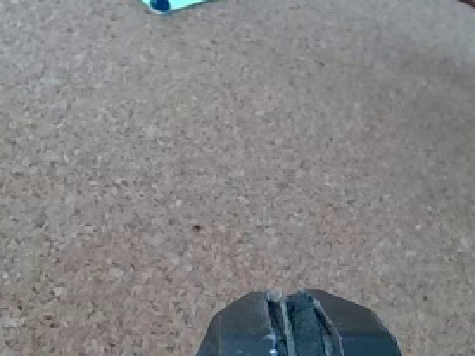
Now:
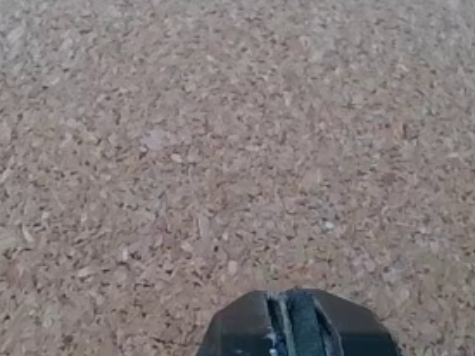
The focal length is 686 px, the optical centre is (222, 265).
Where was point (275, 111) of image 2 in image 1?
[226, 134]
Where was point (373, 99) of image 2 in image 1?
[288, 143]
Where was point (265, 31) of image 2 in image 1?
[232, 92]
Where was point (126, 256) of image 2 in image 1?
[119, 182]
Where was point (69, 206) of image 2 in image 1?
[93, 150]
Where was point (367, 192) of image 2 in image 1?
[268, 188]
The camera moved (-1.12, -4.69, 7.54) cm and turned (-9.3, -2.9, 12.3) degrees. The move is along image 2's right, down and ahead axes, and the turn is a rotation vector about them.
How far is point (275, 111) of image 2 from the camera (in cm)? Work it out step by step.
In image 1: (226, 134)
Lens distortion: small
Without the rotation = (226, 134) rotated by (9.3, 2.9, -12.3) degrees = (220, 13)
Parallax in y = 13 − 111 = -98 px
Pixels from centre = 13 − 265 = -252 px
Depth = (focal length × move down − pixels from centre × move ahead) / parallax = (686 × (-4.69) − (-252) × 7.54) / (-98) = (-3217.34 − (-1900.08)) / (-98) = -1317.26 / (-98) = 13.4 cm
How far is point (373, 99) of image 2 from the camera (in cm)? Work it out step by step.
In image 1: (288, 143)
Lens distortion: small
Without the rotation = (288, 143) rotated by (9.3, 2.9, -12.3) degrees = (286, 8)
Parallax in y = 8 − 99 = -91 px
Pixels from centre = 8 − 265 = -257 px
Depth = (focal length × move down − pixels from centre × move ahead) / parallax = (686 × (-4.69) − (-257) × 7.54) / (-91) = (-3217.34 − (-1937.78)) / (-91) = -1279.56 / (-91) = 14.1 cm
